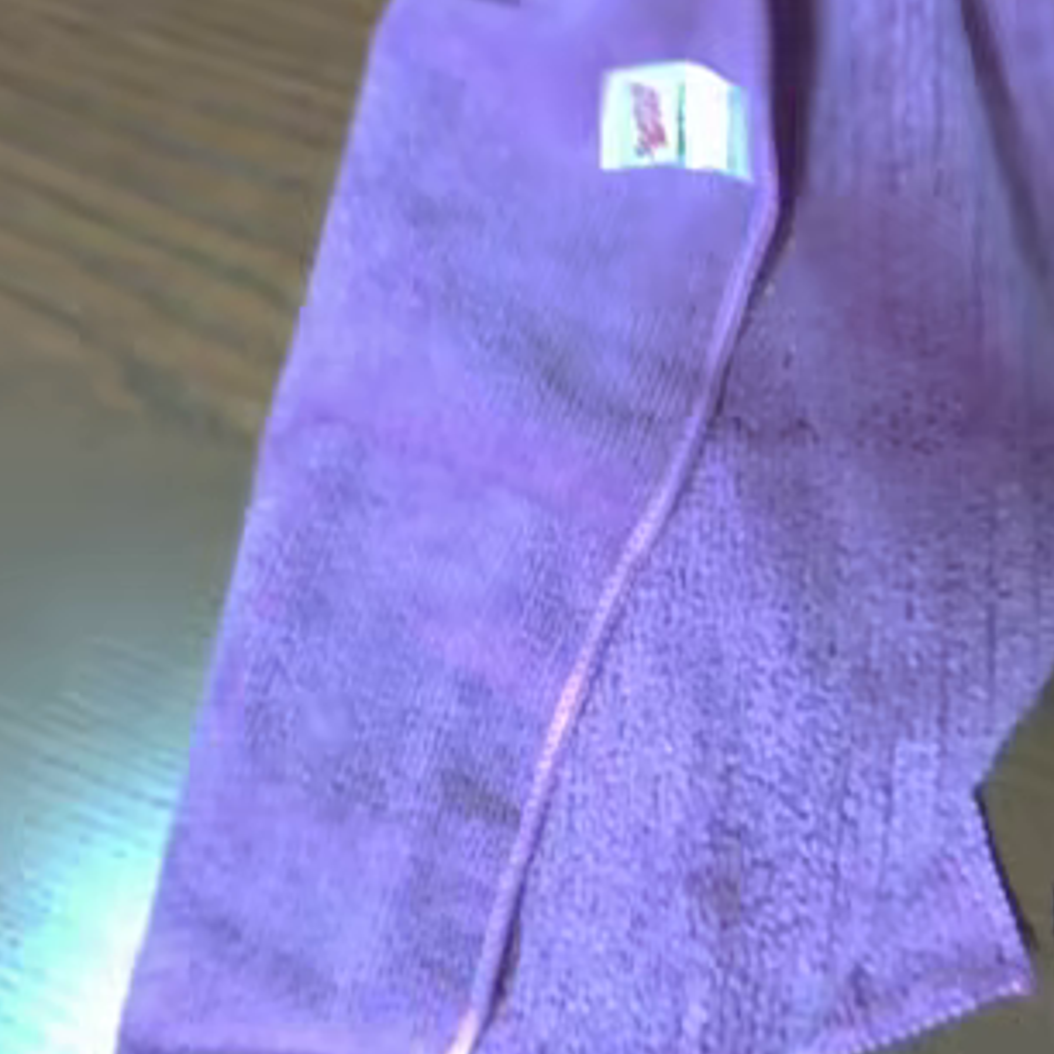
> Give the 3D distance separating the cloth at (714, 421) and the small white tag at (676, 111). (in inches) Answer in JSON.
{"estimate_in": 2.8}
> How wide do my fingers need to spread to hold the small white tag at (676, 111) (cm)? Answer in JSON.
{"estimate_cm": 3.2}
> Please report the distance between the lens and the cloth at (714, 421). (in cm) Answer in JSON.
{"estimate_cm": 24.4}
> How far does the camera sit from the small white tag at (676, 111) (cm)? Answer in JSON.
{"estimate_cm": 25.1}
